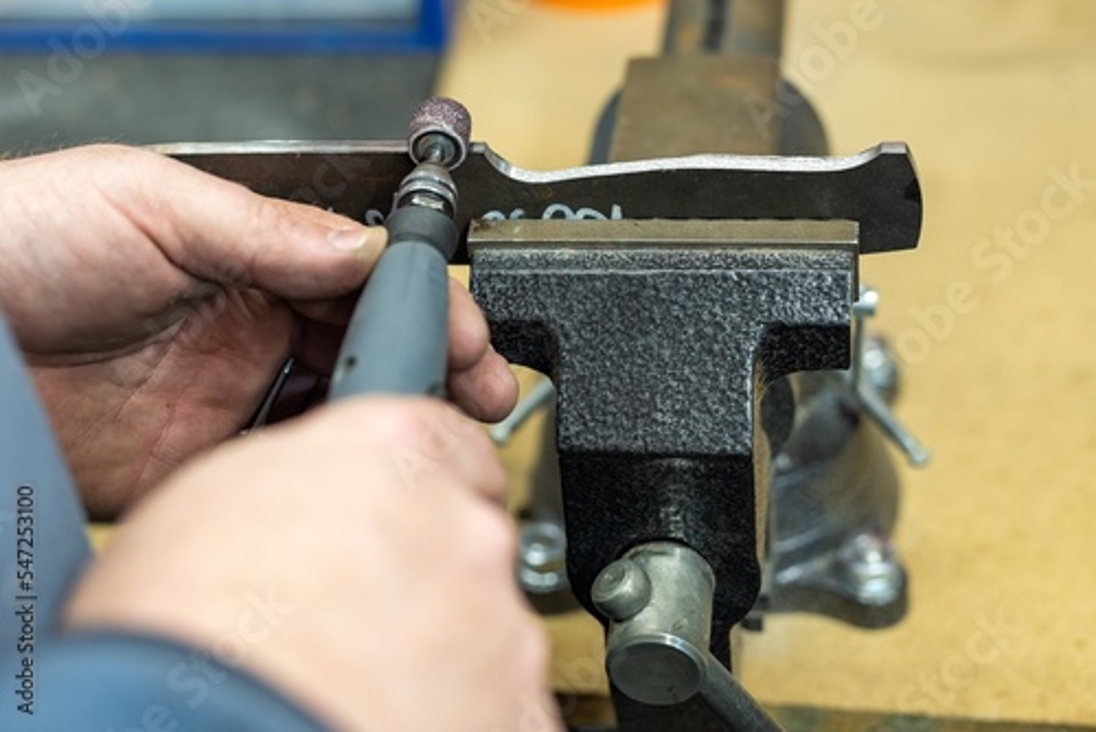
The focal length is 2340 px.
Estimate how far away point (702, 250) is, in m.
0.57
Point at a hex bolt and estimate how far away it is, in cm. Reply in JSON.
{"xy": [542, 557], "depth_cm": 74.4}
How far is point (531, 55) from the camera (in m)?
1.01
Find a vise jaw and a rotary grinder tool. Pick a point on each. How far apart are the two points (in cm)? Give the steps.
Vise jaw: pixel (667, 373), depth ≈ 56.3 cm
Rotary grinder tool: pixel (411, 270), depth ≈ 54.0 cm
Gap across the image ≈ 6.5 cm
Depth gap = 56.3 − 54.0 = 2.3 cm
Total distance = √(gap across the image² + depth gap²) = √(6.5² + 2.3²) = 6.9 cm
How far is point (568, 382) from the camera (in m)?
0.57
